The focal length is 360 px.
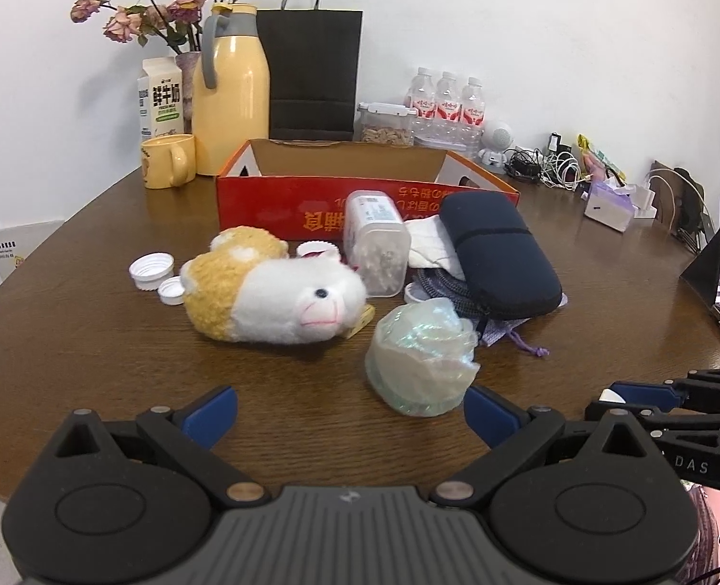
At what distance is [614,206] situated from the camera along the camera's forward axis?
1.865 feet

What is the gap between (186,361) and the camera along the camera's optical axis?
0.213 meters

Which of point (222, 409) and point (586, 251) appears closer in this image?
point (222, 409)

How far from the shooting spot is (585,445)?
0.069 m

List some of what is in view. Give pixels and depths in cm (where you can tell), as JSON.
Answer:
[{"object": "tissue box", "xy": [609, 204], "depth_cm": 57.4}, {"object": "snack container", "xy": [385, 124], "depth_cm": 67.2}, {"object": "crumpled iridescent plastic wrap", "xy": [421, 358], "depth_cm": 17.0}, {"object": "plush hamster", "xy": [272, 291], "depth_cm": 20.1}, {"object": "open red cardboard box", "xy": [277, 204], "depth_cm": 33.9}, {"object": "tablet", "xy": [717, 271]}]

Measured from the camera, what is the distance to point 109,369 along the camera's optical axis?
0.195 meters

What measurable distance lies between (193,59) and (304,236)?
1.687ft

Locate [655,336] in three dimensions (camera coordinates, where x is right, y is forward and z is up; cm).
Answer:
(31.9, 28.6, -4.5)

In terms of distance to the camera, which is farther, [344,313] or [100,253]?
[100,253]

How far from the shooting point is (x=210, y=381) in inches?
7.96

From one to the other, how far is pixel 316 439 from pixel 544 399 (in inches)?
6.01

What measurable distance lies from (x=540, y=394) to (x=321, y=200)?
10.25 inches

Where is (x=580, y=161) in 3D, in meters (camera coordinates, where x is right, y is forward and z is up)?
(0.629, 0.830, 0.375)

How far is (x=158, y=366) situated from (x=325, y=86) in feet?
2.081

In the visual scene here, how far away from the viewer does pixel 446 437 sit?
0.609 feet

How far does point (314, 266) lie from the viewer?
0.706 feet

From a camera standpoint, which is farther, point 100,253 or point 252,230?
point 100,253

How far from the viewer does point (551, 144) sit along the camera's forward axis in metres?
0.824
